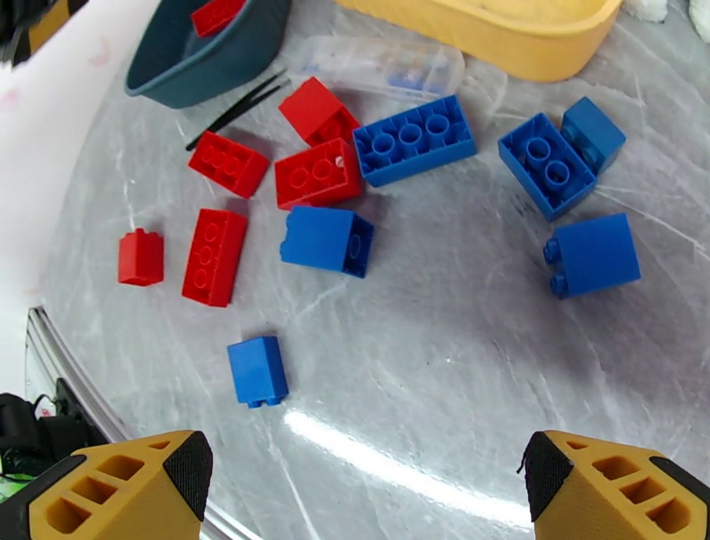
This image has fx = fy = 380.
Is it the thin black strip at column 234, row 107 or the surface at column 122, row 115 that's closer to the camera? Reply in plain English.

I'd say the thin black strip at column 234, row 107.

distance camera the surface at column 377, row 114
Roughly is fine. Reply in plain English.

Looks like 0.23 meters.

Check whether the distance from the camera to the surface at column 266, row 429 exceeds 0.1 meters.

yes

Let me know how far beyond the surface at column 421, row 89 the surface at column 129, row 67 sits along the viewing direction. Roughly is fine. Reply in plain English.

It's 0.06 meters deeper.

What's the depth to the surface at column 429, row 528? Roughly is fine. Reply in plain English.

Maybe 0.18 meters.

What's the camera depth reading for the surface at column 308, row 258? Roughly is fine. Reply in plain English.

Close to 0.20 meters.

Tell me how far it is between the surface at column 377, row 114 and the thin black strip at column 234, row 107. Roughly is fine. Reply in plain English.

Close to 0.13 meters.

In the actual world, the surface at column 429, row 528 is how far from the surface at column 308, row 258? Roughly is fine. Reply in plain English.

Around 0.17 meters, point to point.

